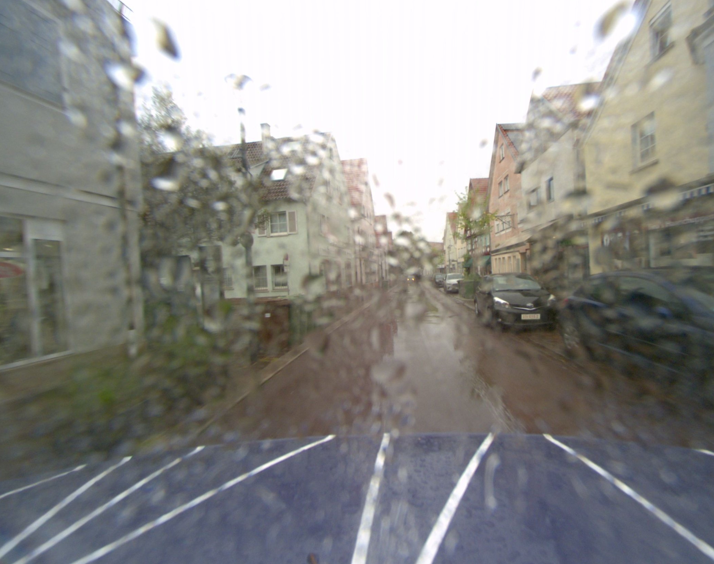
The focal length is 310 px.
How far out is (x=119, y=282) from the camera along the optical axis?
618cm

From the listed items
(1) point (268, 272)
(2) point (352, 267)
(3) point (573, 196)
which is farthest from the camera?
(2) point (352, 267)

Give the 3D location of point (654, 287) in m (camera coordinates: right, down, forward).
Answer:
(3.81, 0.08, 3.60)

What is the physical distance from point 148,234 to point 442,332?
859cm

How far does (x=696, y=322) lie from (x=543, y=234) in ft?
50.1

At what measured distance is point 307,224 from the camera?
58.8 feet

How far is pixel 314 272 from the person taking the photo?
18025mm

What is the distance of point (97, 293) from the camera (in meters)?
5.95

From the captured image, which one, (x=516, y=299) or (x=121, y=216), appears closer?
(x=121, y=216)

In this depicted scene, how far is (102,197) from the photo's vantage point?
601 centimetres

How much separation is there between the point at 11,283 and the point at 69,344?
45.9 inches

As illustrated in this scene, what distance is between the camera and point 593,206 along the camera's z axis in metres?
11.4

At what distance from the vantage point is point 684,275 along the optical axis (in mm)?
7630

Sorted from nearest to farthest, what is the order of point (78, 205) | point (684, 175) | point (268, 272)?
1. point (78, 205)
2. point (684, 175)
3. point (268, 272)

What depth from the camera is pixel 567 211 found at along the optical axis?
44.1 ft

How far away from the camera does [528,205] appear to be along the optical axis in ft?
59.8

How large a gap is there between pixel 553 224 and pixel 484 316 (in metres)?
8.70

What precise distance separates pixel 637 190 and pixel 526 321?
21.5 ft

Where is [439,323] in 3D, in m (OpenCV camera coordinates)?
(2.85, 1.40, 10.27)

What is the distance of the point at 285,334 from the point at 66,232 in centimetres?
393

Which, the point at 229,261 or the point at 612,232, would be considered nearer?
the point at 612,232

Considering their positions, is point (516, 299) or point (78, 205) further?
point (516, 299)

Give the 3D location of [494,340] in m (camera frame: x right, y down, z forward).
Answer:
(3.36, 1.42, 7.24)
